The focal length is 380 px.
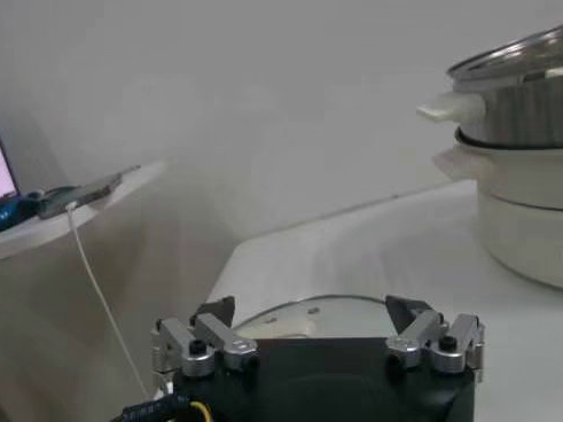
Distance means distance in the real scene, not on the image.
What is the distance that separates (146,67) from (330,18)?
0.347 metres

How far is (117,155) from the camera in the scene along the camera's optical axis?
2.534 feet

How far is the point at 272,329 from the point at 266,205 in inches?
14.25

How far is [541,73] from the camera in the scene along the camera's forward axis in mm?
276

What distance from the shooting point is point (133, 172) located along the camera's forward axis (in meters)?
0.633

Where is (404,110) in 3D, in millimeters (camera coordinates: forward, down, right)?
(668, -179, 220)

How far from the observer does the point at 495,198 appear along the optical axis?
375mm

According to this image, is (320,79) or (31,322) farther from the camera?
(31,322)

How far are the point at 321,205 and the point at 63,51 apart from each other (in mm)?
571

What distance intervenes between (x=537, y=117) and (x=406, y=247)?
27.0 centimetres

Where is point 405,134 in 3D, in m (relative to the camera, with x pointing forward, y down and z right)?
(0.682, -0.139, 0.226)

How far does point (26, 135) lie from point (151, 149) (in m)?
0.271

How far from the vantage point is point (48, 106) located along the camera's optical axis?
2.484 ft

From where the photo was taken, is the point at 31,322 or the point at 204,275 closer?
the point at 204,275

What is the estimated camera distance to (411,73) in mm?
646

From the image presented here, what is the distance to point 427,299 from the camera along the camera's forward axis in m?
0.408

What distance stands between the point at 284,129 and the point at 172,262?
387mm

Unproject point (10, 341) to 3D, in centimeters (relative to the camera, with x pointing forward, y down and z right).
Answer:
(99.9, 34.3, -71.4)

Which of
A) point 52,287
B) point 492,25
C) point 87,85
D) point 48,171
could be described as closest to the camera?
point 492,25

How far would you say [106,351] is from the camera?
0.965 metres

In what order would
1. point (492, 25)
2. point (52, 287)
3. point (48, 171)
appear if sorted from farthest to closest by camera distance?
point (52, 287)
point (48, 171)
point (492, 25)

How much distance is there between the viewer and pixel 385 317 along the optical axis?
401 millimetres

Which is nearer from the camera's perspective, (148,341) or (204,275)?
(204,275)
